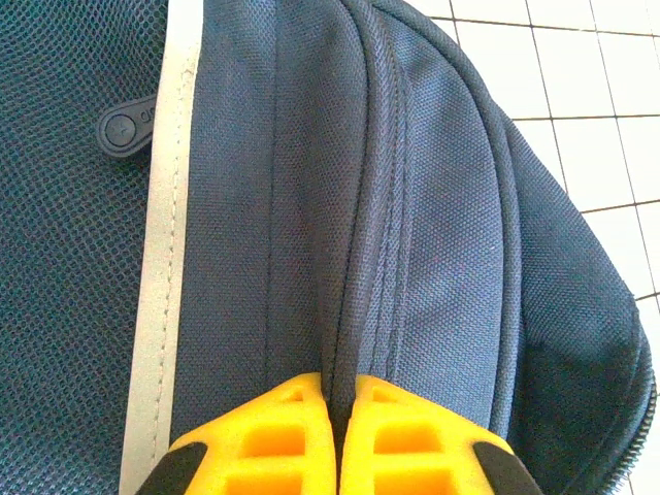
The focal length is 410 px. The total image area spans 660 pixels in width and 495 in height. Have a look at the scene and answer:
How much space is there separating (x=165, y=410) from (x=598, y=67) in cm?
54.3

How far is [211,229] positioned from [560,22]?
19.37 inches

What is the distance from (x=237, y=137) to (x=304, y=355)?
6.2 cm

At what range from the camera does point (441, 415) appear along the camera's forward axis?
0.072 metres

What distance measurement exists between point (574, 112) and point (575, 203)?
9.9cm

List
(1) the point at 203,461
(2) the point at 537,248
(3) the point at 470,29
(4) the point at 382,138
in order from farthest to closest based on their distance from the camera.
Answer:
(3) the point at 470,29
(2) the point at 537,248
(4) the point at 382,138
(1) the point at 203,461

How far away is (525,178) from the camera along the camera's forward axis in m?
0.129

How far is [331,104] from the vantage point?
97 millimetres

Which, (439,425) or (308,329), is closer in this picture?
(439,425)

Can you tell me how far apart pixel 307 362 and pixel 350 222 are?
38mm

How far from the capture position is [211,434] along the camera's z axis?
6.6 cm

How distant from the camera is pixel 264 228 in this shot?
4.36 inches

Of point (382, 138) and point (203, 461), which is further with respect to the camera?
point (382, 138)

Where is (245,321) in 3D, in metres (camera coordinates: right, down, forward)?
(-0.021, 0.018, 0.105)

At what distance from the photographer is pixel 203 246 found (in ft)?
0.353

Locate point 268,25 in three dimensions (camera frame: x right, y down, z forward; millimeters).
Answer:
(-18, -67, 120)

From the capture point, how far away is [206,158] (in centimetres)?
11.2

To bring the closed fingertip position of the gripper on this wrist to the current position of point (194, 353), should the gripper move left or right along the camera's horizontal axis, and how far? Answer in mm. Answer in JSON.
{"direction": "left", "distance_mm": 35}

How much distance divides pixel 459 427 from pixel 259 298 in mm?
58

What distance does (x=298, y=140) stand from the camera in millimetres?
107

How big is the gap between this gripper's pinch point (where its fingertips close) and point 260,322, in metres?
0.027

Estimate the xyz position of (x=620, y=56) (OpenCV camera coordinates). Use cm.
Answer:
(33.5, -22.2, 46.3)

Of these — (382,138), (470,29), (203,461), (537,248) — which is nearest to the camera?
(203,461)

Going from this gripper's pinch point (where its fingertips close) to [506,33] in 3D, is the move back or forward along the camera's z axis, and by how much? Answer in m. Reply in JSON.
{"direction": "forward", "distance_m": 0.310}

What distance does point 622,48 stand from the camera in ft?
1.530

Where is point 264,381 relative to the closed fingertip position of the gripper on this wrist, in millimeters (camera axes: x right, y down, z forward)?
(-18, -1, 10)
